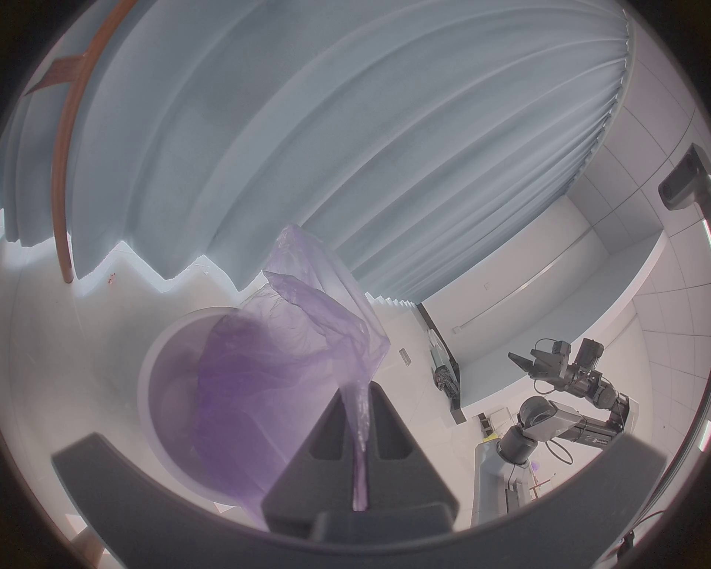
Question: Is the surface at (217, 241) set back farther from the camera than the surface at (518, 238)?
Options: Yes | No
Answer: No

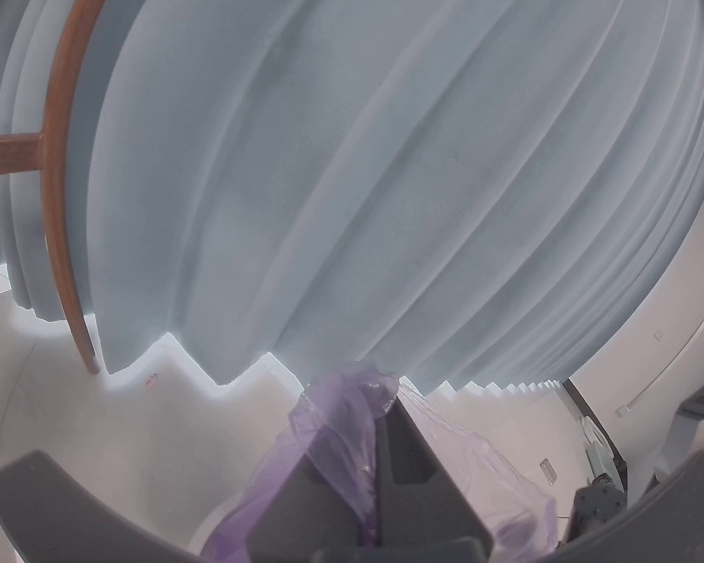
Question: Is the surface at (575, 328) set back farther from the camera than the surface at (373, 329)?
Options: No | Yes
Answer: Yes

